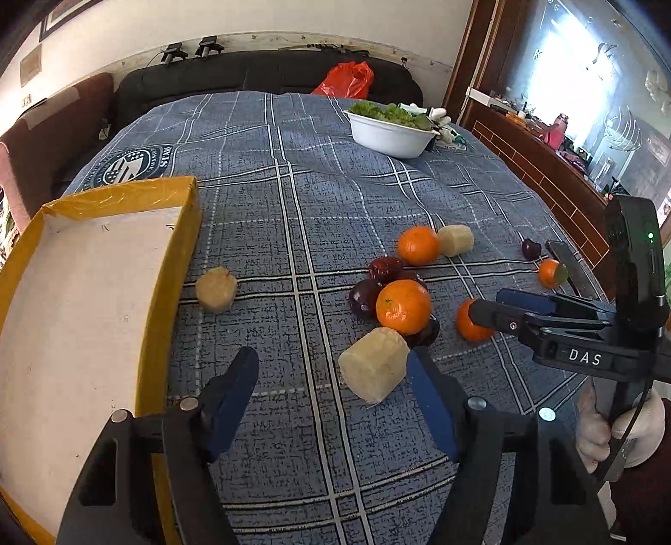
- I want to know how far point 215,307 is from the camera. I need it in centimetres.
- I'd estimate 16.2 cm.
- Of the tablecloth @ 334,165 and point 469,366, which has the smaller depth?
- I'd say point 469,366.
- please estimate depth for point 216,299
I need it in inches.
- It's 6.4 in away.
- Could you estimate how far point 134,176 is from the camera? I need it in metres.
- The camera is 0.264 m from point 134,176.
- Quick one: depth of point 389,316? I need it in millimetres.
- It's roughly 150 mm from the lens.
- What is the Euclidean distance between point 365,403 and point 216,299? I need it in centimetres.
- Close to 11.8 cm.
